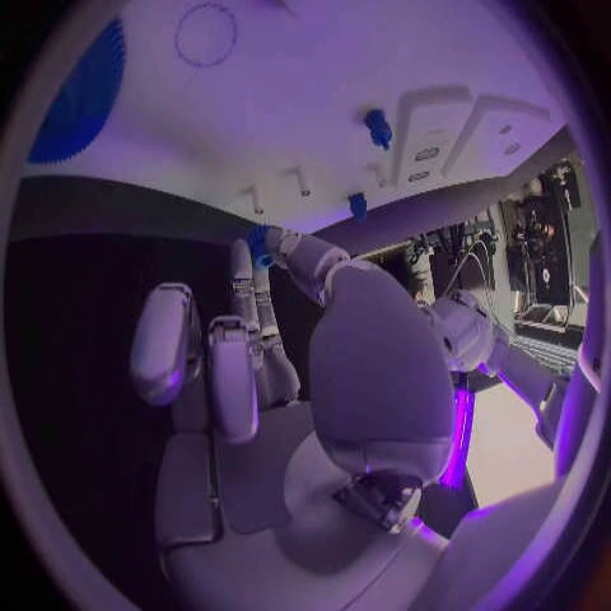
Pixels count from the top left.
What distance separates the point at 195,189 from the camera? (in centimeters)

11.0 cm, roughly.

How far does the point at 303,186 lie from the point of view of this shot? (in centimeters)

Approximately 13.2 cm.

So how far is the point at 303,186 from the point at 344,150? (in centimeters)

approx 4.2 cm

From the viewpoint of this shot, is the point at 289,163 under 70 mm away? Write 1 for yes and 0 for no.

0

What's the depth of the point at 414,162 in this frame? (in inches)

Roughly 4.8 in from the viewpoint.

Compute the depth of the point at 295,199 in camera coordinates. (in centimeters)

The camera is 17.8 cm from the point at 295,199.

